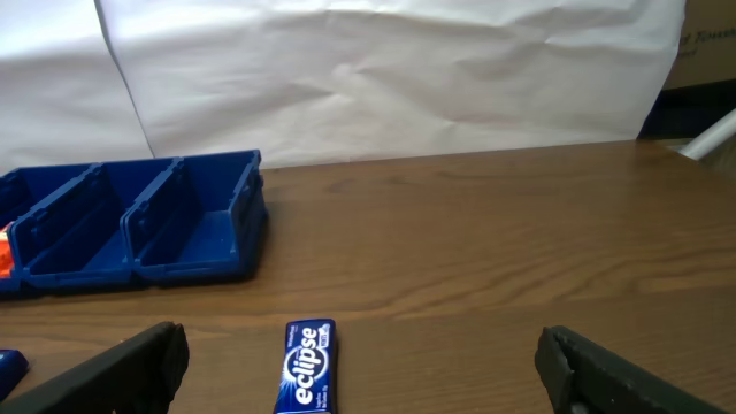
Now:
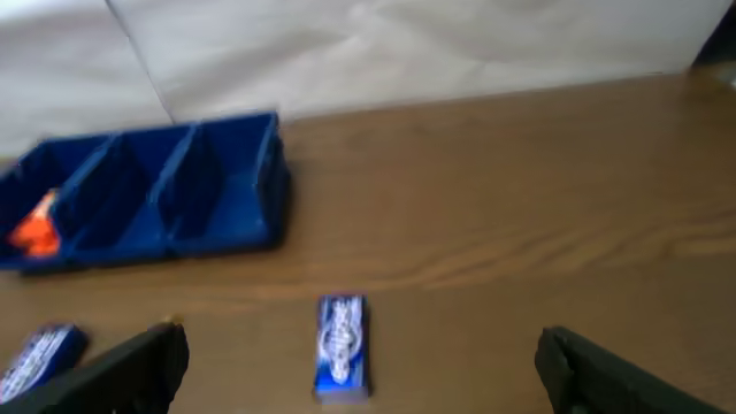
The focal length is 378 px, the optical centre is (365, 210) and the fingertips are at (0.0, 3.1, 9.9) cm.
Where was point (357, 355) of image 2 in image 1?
[323, 380]
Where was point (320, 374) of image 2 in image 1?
[282, 398]
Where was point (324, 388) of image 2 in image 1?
[286, 412]
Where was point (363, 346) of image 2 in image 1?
[330, 372]
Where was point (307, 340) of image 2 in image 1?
[272, 369]
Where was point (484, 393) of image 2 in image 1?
out of view
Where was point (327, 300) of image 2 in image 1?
[295, 325]
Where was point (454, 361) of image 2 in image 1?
[425, 390]
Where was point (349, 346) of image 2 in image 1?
[315, 370]
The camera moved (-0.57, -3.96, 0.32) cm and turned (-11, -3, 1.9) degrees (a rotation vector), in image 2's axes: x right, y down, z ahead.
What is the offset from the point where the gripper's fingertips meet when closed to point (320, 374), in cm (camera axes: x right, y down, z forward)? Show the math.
Same point in image 1: (282, 398)
Lens distortion: small
Without the rotation = (282, 398) rotated by (11, 3, -1.9) degrees = (312, 315)
Parallax in y = 315 - 374 = -59 px
Pixels from centre = 315 - 210 = 105 px
Depth = (focal length · move down - pixels from centre · move ahead) / parallax = (378 · (-3.96) - 105 · 0.32) / (-59) = (-1496.88 - 33.6) / (-59) = -1530.48 / (-59) = 25.9 cm
Right of the camera = (x - centre x) · depth / focal length = (320 - 365) · 25.9 / 378 = -3.1 cm
Down from the camera = (y - centre y) · depth / focal length = (374 - 210) · 25.9 / 378 = 11.2 cm
Offset = (right, down, depth) - fingertips = (-3.1, 11.2, 25.9) - (0.0, 3.1, 9.9) = (-3.1, 8.1, 16.0) cm
Would closing now pinch that exact spot? no
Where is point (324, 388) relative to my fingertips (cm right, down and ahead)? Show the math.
Same point in image 1: (286, 412)
Lens distortion: small
Without the rotation = (286, 412) rotated by (11, 3, -1.9) degrees = (317, 327)
Parallax in y = 327 - 388 = -61 px
Pixels from centre = 327 - 210 = 117 px
Depth = (focal length · move down - pixels from centre · move ahead) / parallax = (378 · (-3.96) - 117 · 0.32) / (-61) = (-1496.88 - 37.44) / (-61) = -1534.32 / (-61) = 25.2 cm
Right of the camera = (x - centre x) · depth / focal length = (324 - 365) · 25.2 / 378 = -2.7 cm
Down from the camera = (y - centre y) · depth / focal length = (388 - 210) · 25.2 / 378 = 11.9 cm
Offset = (right, down, depth) - fingertips = (-2.7, 11.9, 25.2) - (0.0, 3.1, 9.9) = (-2.7, 8.8, 15.3) cm
Would closing now pinch that exact spot? no
